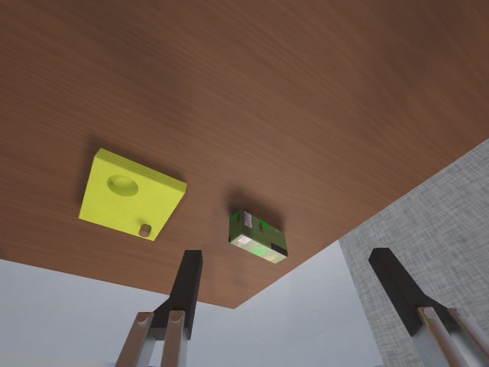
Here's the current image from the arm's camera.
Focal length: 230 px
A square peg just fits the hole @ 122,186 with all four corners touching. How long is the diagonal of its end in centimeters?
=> about 2 cm
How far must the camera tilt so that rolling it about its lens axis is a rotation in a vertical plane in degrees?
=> about 48 deg
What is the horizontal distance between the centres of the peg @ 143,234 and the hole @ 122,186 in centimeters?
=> about 5 cm
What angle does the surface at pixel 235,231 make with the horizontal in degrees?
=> about 89 deg
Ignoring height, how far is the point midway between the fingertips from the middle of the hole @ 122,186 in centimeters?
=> about 11 cm
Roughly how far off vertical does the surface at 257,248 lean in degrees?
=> about 90 deg
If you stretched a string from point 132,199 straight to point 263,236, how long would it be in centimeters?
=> about 10 cm
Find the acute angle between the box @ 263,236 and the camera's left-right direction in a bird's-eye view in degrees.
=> about 41 deg
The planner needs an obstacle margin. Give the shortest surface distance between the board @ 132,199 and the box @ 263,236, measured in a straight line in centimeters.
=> about 5 cm
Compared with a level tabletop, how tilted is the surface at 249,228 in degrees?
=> about 90 deg
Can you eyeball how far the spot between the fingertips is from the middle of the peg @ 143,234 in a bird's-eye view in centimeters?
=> about 11 cm
